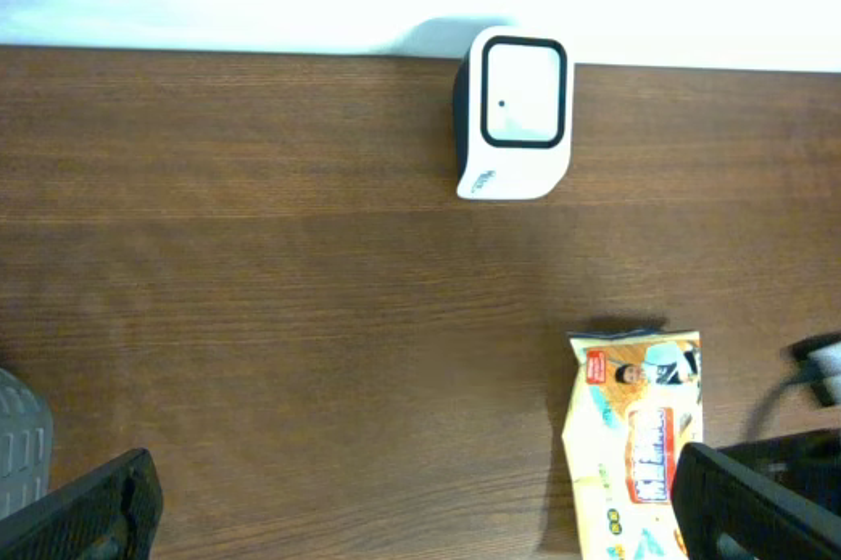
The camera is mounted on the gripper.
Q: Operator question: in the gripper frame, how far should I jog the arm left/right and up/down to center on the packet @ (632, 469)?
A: You'd move 18.0 cm right and 26.1 cm down.
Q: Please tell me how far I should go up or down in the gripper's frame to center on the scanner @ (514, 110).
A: Moving 1.9 cm up aligns it.
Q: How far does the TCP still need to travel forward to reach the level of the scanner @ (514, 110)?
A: Approx. 37.1 cm.
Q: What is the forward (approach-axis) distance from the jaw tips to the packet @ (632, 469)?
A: It's 26.3 cm.
